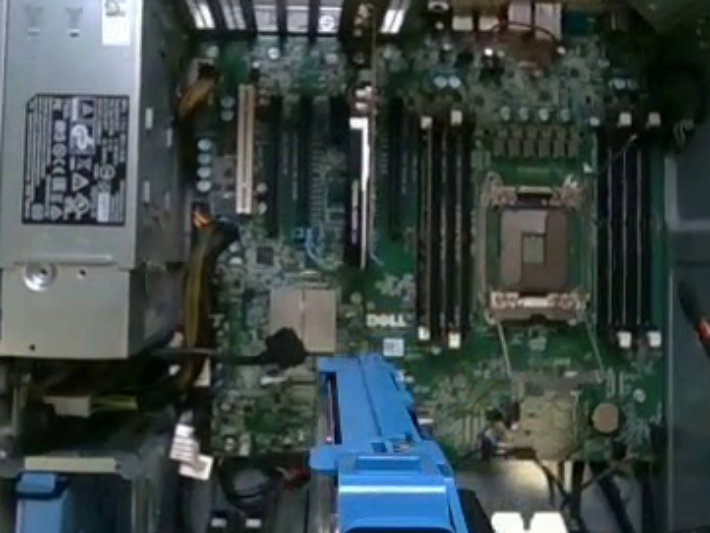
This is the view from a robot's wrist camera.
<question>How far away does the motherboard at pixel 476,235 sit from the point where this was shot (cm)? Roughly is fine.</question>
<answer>Somewhere near 54 centimeters.</answer>
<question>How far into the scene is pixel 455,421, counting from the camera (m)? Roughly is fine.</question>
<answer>0.54 meters, roughly.</answer>
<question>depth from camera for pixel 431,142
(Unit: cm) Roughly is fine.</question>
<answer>Its depth is about 53 centimeters.</answer>
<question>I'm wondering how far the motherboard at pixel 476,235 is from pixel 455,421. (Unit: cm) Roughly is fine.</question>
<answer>13 centimeters or so.</answer>
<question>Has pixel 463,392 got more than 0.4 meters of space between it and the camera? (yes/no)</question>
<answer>yes</answer>
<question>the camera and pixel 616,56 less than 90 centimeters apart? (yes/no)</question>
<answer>yes</answer>
